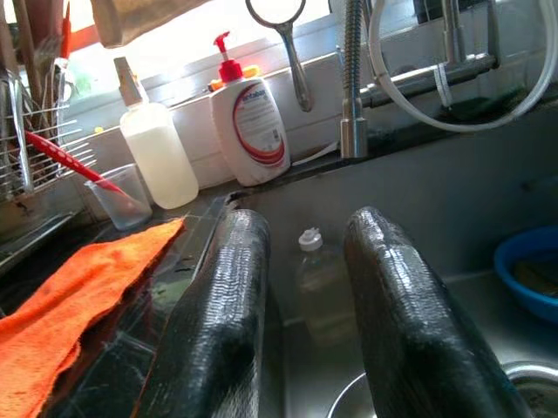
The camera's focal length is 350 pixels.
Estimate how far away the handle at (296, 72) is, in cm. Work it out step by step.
True size: about 12.2 cm
Opposite edges: (283, 23), (307, 111)
Size in the image = sqrt((307 - 283)^2 + (111 - 23)^2) = 91 px
Distance = focal length * true size / size in the image = 350 * 12.2 / 91 = 46.9 cm
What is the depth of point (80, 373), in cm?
21.8
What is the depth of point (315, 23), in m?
0.534
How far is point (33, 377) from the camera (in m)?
0.220
